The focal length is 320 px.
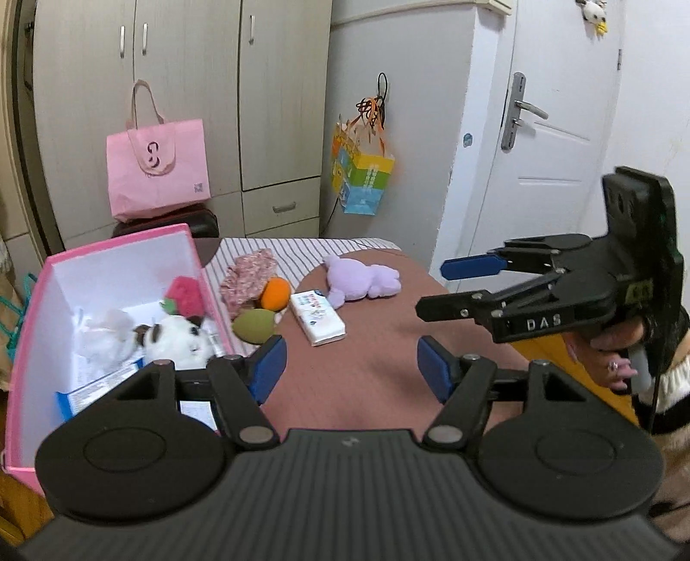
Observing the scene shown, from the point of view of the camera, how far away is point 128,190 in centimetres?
74.3

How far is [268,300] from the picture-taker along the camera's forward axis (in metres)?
0.39

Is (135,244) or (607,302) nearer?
(607,302)

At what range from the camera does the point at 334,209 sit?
133.5 centimetres

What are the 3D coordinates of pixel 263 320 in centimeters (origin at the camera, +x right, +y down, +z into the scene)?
(-9.6, 6.0, 35.0)

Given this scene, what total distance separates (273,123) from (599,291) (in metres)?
1.13

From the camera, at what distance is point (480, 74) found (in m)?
0.60

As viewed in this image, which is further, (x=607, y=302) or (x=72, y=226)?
(x=72, y=226)

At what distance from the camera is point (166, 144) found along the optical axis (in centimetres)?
78.4

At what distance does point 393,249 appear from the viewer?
0.59 meters

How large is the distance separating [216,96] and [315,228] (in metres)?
0.72

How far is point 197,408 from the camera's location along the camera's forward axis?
0.27m

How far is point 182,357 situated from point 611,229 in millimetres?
379

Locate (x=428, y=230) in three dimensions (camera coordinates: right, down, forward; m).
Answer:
(0.215, -0.100, 0.849)

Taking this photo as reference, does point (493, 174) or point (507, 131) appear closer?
point (507, 131)

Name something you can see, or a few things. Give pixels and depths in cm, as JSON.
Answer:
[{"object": "pink tote bag", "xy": [158, 172], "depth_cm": 78.4}, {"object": "white door", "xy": [556, 129], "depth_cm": 80.9}, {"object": "colourful gift bag", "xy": [362, 179], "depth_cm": 87.6}, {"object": "grey wardrobe", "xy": [194, 94], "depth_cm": 82.6}]

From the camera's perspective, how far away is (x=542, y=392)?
68 millimetres

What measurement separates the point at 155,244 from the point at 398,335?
1.073 ft
